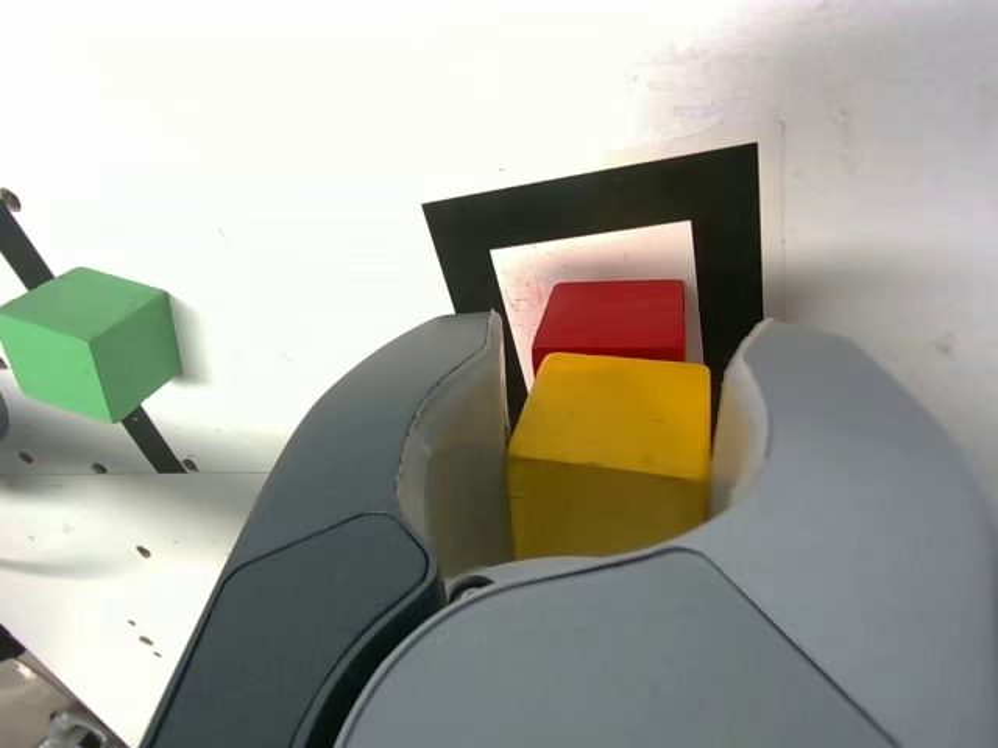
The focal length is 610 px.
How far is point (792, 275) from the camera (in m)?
0.174
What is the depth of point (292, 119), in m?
0.186
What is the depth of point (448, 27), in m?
0.161
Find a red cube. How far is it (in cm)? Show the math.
Pixel: (612, 317)
Endpoints: (538, 329), (684, 316)
Apparent size = sqrt((684 - 538)^2 + (329 - 316)^2) = 147 px
True size: about 4.0 cm
Distance = focal length * true size / apparent size = 610 * 4.0 / 147 = 16.6 cm
